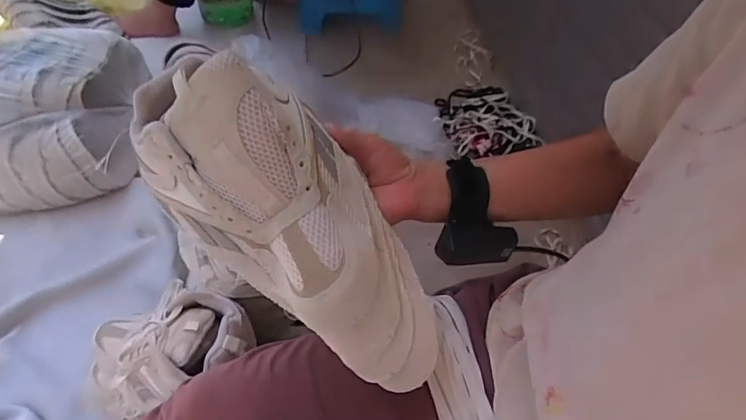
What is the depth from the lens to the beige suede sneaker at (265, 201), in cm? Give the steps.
Opposite edges: (149, 80), (435, 366)
Real span across the view ≈ 29.2 cm
Span in the image = √((435 − 149)² + (366 − 80)²) = 404 px
Focal length ≈ 480 px
Distance from the camera = focal length × real span / span in the image = 480 × 29.2 / 404 = 34.7 cm
